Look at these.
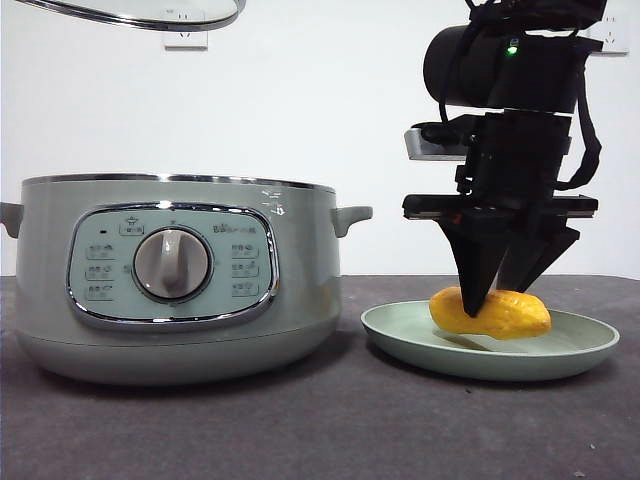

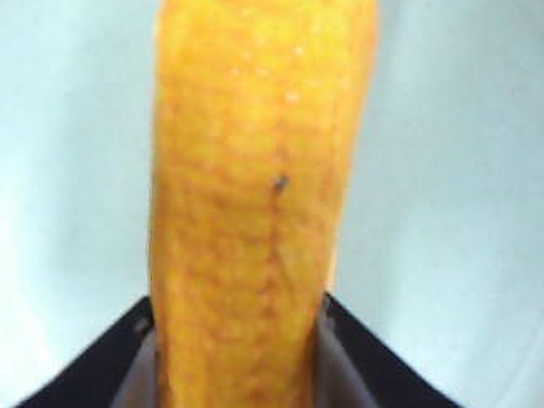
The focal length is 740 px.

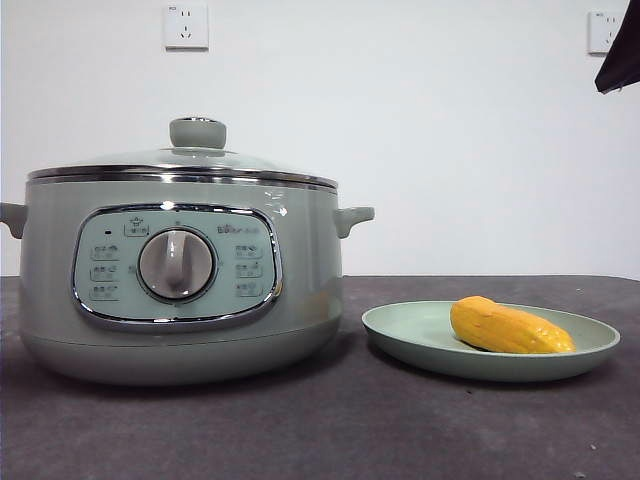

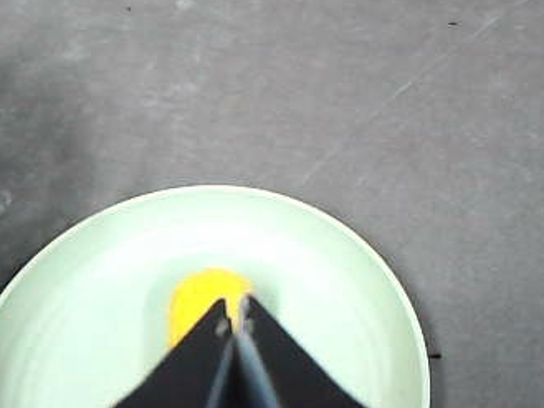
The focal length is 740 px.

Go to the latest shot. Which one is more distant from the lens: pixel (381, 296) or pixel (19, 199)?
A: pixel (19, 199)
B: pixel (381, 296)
A

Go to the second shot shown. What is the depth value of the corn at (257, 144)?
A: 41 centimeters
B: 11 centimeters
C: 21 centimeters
B

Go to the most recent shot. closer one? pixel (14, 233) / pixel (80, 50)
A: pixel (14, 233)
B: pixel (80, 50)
A

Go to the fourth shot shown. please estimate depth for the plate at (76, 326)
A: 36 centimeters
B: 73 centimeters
A

